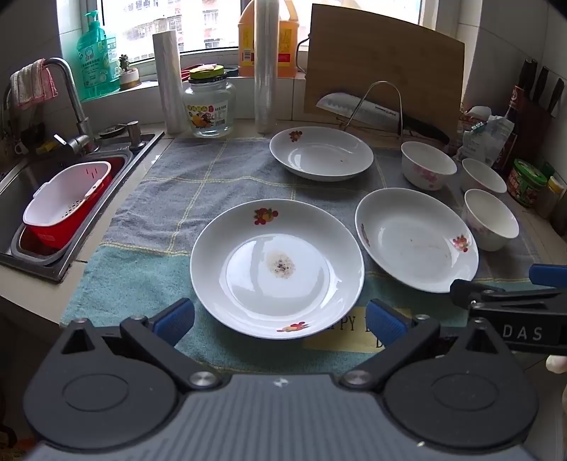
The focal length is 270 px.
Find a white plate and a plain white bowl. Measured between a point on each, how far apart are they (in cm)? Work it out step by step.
White plate: pixel (278, 268), depth ≈ 29.9 cm
Plain white bowl: pixel (434, 162), depth ≈ 43.6 cm
Gap in the image plane ≈ 35.1 cm
Depth gap = 43.6 - 29.9 = 13.7 cm
Total distance = √(gap in the image plane² + depth gap²) = √(35.1² + 13.7²) = 37.7 cm
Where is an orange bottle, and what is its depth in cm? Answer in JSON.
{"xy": [290, 26], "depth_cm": 44.1}
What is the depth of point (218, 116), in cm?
49.8
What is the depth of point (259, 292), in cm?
27.6
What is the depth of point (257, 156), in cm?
46.1
